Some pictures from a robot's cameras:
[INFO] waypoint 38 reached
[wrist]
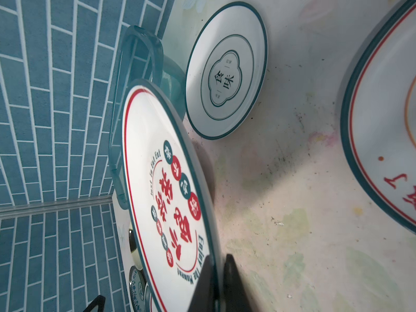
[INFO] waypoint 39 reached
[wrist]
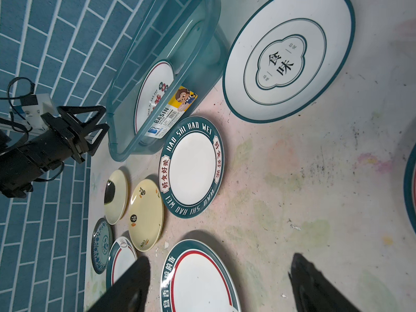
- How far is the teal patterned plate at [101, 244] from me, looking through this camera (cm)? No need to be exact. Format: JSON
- {"answer_cm": 59}
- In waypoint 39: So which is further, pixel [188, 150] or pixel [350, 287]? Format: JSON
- {"answer": "pixel [188, 150]"}
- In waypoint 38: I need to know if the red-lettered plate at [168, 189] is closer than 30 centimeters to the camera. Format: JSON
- {"answer": true}
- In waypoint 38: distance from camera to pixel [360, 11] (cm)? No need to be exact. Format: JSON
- {"answer_cm": 16}
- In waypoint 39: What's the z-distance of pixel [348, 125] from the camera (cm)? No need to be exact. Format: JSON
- {"answer_cm": 19}
